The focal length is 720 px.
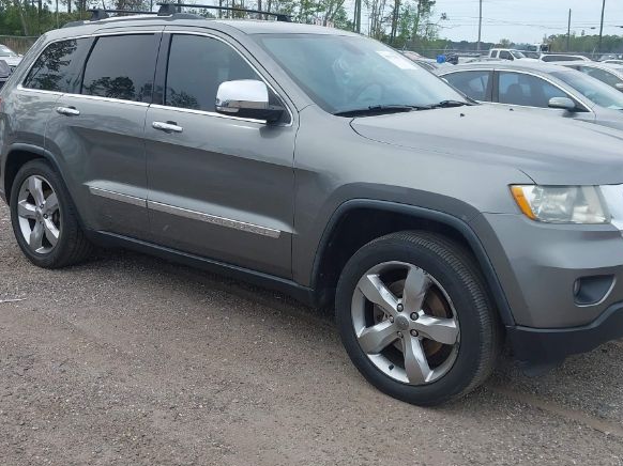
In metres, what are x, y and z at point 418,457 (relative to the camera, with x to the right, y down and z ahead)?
(0.45, 0.94, 3.06)

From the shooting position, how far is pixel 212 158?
4.07 meters

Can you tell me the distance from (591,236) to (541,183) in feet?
1.00

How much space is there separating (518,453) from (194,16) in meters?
3.24

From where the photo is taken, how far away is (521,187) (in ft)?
10.1

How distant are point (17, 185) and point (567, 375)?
4.05 meters

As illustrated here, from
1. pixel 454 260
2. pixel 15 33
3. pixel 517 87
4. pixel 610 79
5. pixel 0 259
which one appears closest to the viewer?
pixel 454 260

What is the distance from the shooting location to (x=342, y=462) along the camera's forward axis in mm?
3030

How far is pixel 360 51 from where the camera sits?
14.8 feet

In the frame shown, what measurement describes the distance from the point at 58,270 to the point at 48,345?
1.35m

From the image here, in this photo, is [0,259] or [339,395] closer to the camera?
[339,395]

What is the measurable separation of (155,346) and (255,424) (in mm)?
1040

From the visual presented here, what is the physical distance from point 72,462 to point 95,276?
2.45 metres

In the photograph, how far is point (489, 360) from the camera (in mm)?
3196

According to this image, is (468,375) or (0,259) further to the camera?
(0,259)

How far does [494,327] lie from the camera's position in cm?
317

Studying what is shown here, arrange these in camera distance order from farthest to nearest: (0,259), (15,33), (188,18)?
(15,33)
(0,259)
(188,18)

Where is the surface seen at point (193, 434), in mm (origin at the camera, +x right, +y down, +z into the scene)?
(-519, 885, 3215)

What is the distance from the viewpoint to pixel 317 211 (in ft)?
11.9

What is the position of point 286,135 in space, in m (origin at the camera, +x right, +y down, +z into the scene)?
(-0.13, -0.51, 3.76)

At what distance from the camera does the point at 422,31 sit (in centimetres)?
6335

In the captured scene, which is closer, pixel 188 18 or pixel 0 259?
pixel 188 18

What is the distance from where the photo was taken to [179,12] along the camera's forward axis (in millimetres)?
4861
